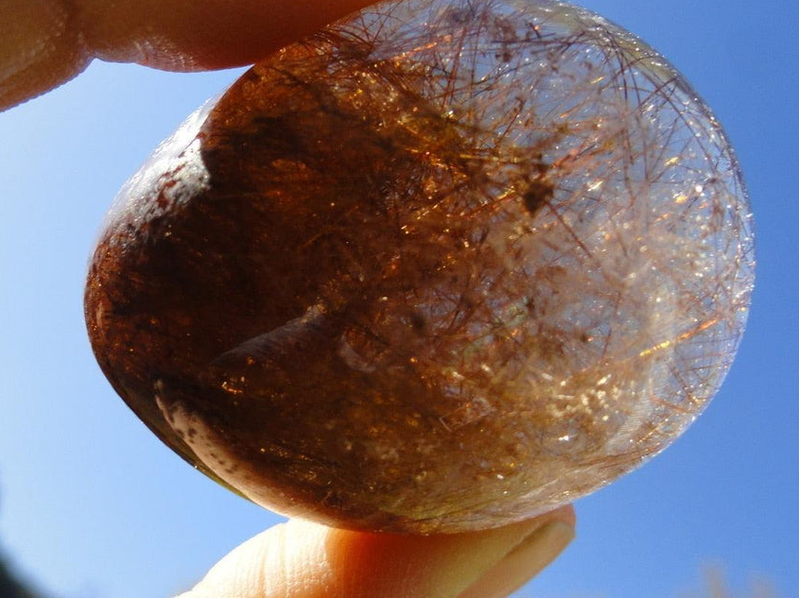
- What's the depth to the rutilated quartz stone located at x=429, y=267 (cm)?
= 6.7
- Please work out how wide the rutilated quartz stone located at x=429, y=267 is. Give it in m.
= 0.038
